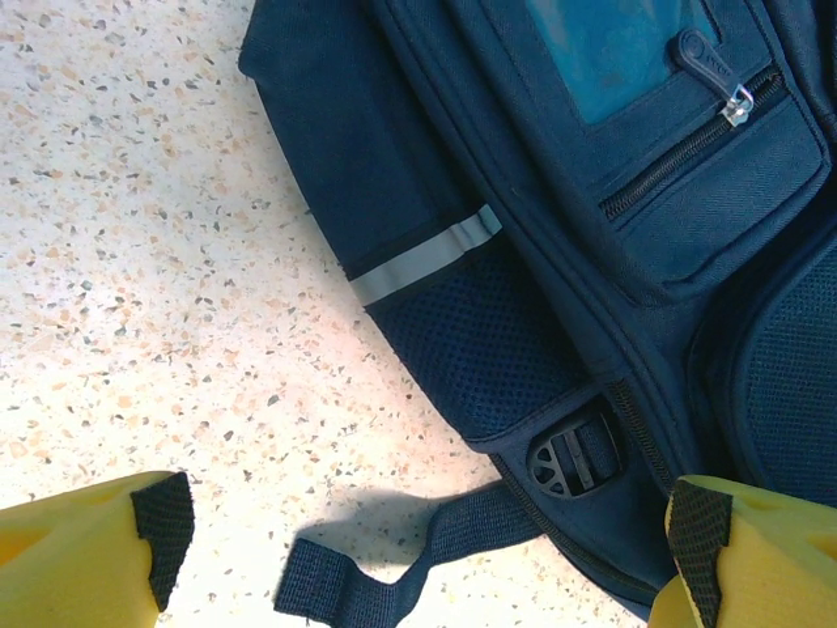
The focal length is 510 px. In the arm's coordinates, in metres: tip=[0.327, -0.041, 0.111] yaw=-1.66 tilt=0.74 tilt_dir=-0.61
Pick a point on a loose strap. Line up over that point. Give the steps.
Loose strap: at (370, 601)
Where the gripper would land: (307, 451)
Offset right in the picture ≈ 0.025 m
Offset up in the picture ≈ -0.055 m
Picture right, in the arm's axes = (cos(yaw), sin(yaw)) = (cos(-1.66), sin(-1.66)) = (-0.089, -0.996)
Picture up, in the arm's axes = (-sin(yaw), cos(yaw)) = (0.996, -0.089)
Move = offset right × picture right + offset up × picture up = 0.025 × (-0.089, -0.996) + (-0.055) × (0.996, -0.089) = (-0.057, -0.020) m
New position = tip + move = (0.327, -0.041) + (-0.057, -0.020) = (0.270, -0.061) m
Distance to move = √((-0.057)² + (-0.020)²) = 0.060 m
Already lined up (within 0.02 m)? 0.060 ≥ 0.02, so no
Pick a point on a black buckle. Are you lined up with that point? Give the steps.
Black buckle: at (574, 458)
Where the gripper would land: (307, 451)
Offset right in the picture ≈ 0.087 m
Offset up in the picture ≈ -0.002 m
Picture right, in the arm's axes = (cos(yaw), sin(yaw)) = (cos(-1.66), sin(-1.66)) = (-0.089, -0.996)
Picture up, in the arm's axes = (-sin(yaw), cos(yaw)) = (0.996, -0.089)
Move = offset right × picture right + offset up × picture up = 0.087 × (-0.089, -0.996) + (-0.002) × (0.996, -0.089) = (-0.010, -0.086) m
New position = tip + move = (0.327, -0.041) + (-0.010, -0.086) = (0.317, -0.127) m
Distance to move = √((-0.010)² + (-0.086)²) = 0.087 m
Lined up (within 0.02 m)? 0.087 ≥ 0.02, so no
